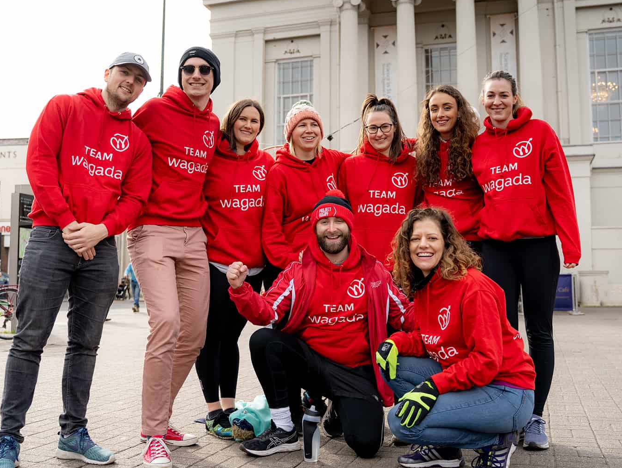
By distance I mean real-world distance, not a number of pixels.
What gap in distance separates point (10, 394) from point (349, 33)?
966 inches

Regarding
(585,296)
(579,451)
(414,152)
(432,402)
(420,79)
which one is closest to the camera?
(432,402)

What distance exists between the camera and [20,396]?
3.41 metres

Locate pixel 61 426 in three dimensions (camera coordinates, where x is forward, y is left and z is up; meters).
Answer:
(3.71, 1.54, -1.19)

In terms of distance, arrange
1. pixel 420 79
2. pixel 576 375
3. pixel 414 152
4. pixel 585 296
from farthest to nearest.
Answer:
1. pixel 420 79
2. pixel 585 296
3. pixel 576 375
4. pixel 414 152

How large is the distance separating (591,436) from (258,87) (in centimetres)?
2619

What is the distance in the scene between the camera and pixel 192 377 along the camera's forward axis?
277 inches

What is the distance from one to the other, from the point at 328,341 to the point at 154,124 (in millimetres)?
1898

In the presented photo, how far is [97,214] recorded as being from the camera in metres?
3.63

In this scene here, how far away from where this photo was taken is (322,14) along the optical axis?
92.3 feet

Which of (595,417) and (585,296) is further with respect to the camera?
(585,296)

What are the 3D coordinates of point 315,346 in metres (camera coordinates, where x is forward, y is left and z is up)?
(4.10, -0.03, -0.76)

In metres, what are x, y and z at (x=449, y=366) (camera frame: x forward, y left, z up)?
(3.64, -0.83, -0.79)

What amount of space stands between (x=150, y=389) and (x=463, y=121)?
280 centimetres

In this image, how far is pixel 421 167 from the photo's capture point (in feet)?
14.6

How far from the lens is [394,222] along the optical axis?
4.56m

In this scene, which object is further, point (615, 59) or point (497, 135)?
point (615, 59)

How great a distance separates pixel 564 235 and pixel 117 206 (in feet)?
9.53

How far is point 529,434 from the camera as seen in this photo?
3977 mm

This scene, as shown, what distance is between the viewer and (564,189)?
13.4ft

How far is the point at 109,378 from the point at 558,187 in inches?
206

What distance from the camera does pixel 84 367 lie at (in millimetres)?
3739

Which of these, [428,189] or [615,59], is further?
[615,59]
